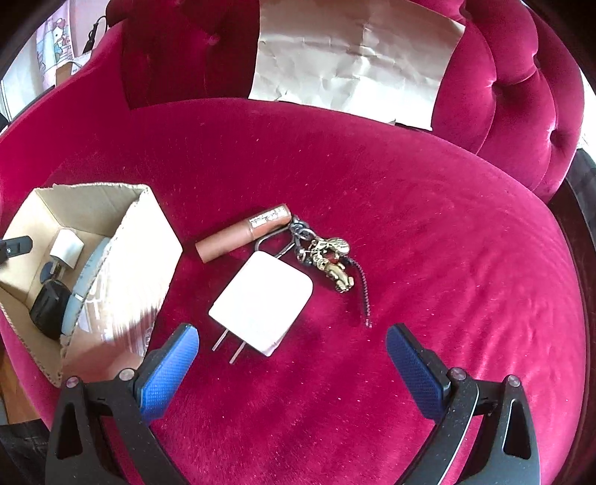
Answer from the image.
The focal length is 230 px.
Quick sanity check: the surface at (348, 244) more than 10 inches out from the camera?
no
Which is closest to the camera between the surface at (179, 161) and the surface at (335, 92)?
the surface at (179, 161)
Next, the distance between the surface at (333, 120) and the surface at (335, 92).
2.9 inches
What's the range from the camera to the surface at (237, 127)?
10.2 inches
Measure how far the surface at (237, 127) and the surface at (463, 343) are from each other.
13.3 inches
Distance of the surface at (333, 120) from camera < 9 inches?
no
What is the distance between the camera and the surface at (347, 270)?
6.2 inches
